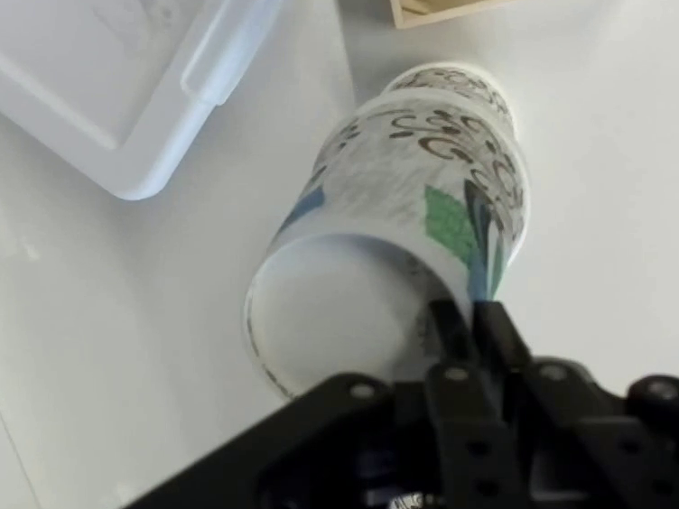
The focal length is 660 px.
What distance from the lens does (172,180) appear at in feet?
1.524

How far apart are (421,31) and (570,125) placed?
0.346 feet

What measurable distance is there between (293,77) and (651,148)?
0.221 m

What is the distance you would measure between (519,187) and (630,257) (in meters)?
0.205

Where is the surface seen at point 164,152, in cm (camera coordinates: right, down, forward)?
(-8.3, -4.8, 31.5)

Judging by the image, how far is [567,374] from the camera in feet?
0.416

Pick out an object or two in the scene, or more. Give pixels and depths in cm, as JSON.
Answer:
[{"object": "held cup", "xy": [392, 179], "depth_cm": 18.9}]

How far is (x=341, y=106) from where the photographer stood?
16.59 inches

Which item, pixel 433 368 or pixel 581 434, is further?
pixel 433 368

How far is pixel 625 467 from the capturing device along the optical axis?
0.303 ft

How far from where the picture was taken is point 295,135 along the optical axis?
43.5 centimetres

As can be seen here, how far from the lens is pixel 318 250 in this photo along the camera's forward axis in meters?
0.171

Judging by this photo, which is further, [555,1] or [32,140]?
[32,140]

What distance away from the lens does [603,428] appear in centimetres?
10.1

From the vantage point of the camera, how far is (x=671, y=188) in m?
0.399

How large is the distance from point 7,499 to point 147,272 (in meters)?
0.263

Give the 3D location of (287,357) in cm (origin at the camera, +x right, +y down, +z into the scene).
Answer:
(-1.4, 2.8, 18.1)

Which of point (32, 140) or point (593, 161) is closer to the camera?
point (593, 161)
